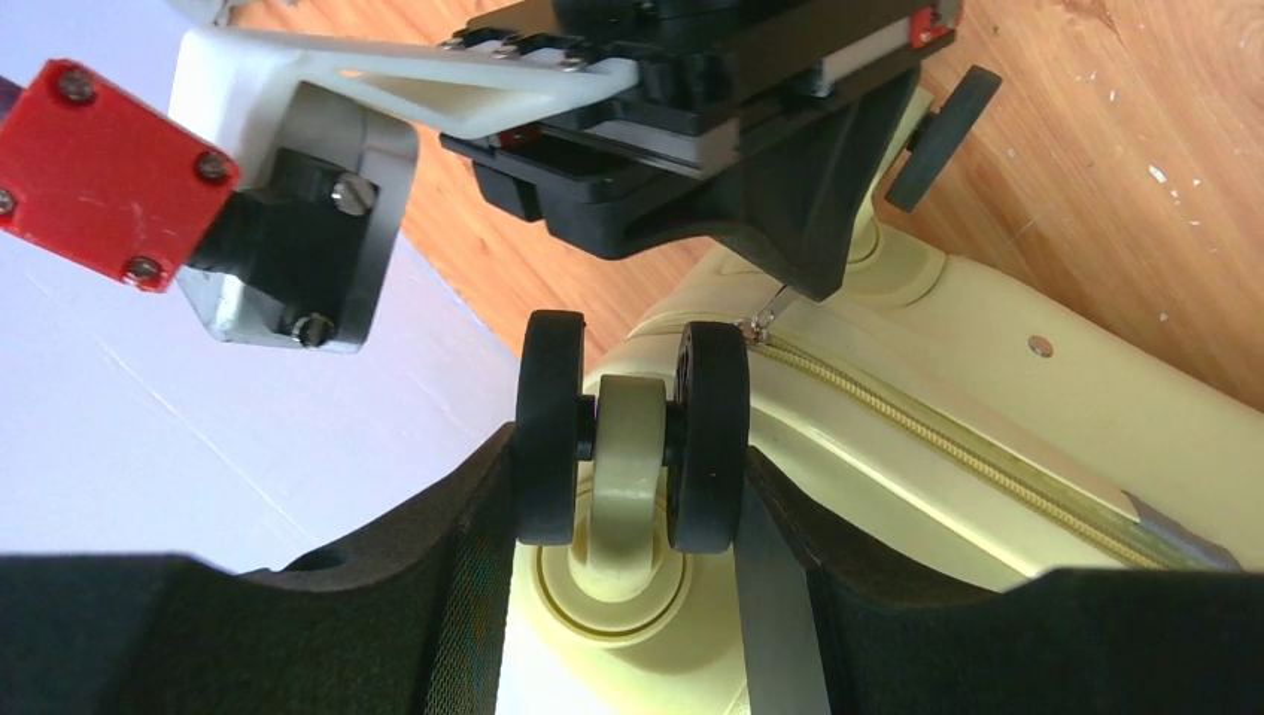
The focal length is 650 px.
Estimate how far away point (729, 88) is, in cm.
9.6
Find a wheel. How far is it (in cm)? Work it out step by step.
Position in the image: (708, 417)
Endpoints: (700, 553), (715, 324)
Size in the image = sqrt((715 - 700)**2 + (553 - 324)**2) = 229 px
Physical size ~ 4.9 cm
Depth = focal length * physical size / size in the image = 650 * 4.9 / 229 = 13.9 cm
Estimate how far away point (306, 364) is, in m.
0.52
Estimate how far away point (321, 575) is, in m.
0.07
